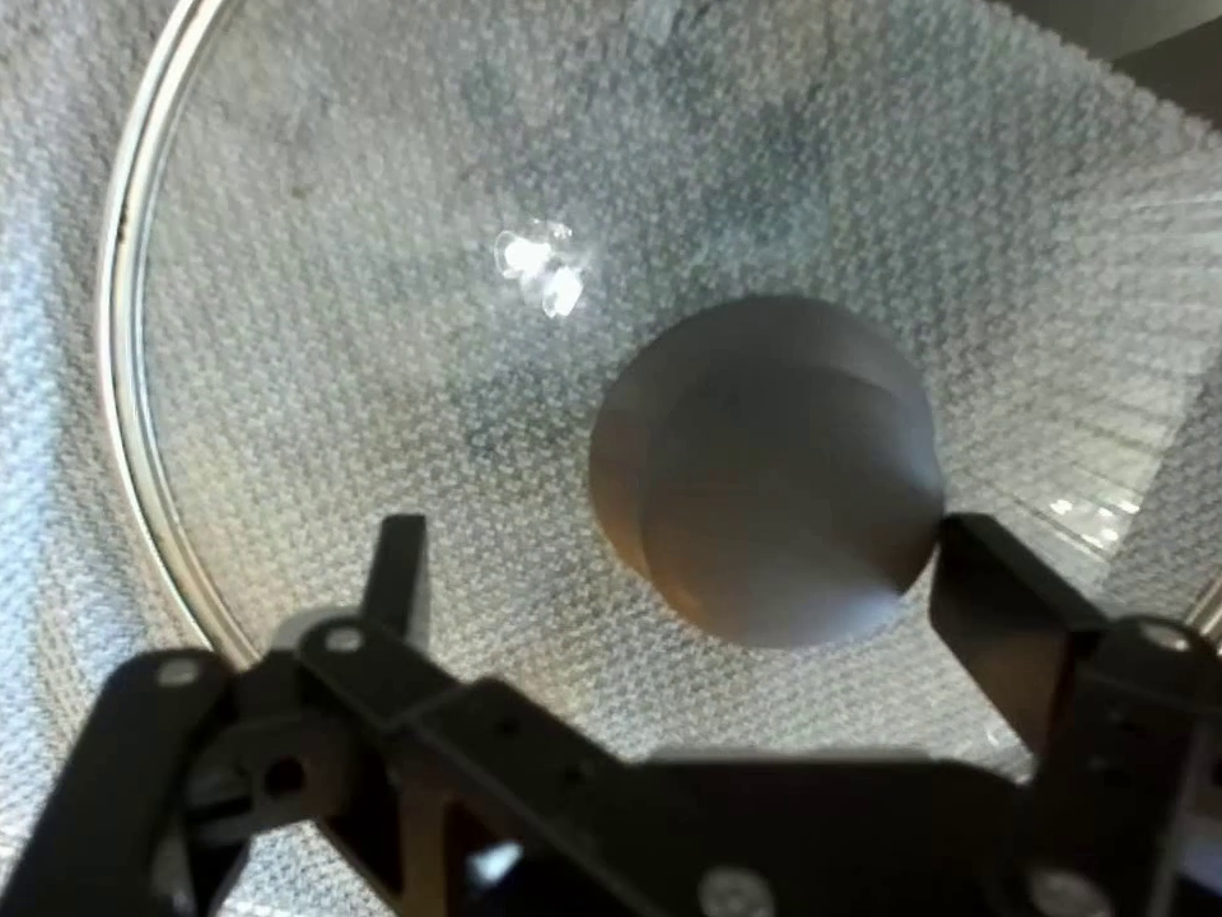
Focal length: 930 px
Input: Could a parallel gripper set to 5 in close around the knob at (765, 479)?
Output: yep
Input: I'd like the distance from the camera to the knob at (765, 479). Roughly is fine.
Output: Looking through the camera, the knob at (765, 479) is about 6 in away.
